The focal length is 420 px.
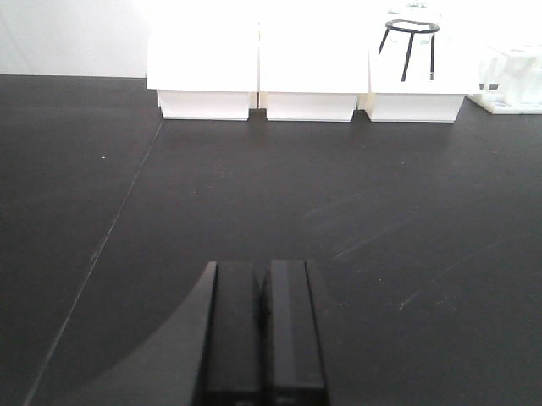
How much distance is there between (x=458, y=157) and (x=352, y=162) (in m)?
0.139

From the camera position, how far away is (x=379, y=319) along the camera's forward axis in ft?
0.996

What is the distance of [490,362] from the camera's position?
0.274 metres

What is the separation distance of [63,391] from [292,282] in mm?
220

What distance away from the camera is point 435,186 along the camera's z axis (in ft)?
1.537

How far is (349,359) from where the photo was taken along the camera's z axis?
0.077m

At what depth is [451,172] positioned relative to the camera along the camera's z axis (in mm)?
498

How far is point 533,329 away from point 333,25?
18.70 inches

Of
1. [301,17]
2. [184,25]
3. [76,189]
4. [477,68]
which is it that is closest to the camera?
[76,189]

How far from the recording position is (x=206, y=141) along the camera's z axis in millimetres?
555

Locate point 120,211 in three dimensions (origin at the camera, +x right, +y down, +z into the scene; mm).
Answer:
(-137, 26, 412)

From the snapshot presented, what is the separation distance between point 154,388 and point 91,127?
576mm

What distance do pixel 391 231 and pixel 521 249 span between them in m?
0.112

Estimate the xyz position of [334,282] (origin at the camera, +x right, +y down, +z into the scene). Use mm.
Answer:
(59, 78, 335)

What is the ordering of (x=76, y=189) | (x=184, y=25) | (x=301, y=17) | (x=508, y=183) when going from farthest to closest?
(x=301, y=17) > (x=184, y=25) > (x=508, y=183) > (x=76, y=189)

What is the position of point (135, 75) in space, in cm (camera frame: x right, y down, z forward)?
(-23.4, -20.6, 78.8)

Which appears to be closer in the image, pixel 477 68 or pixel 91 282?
pixel 91 282

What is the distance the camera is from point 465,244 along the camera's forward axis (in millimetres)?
379

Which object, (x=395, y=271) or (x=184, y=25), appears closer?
(x=395, y=271)

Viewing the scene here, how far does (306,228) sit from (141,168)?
0.697 ft

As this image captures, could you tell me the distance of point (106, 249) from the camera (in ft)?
1.191

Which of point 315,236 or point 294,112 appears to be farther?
point 294,112

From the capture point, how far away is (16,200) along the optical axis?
0.425 meters
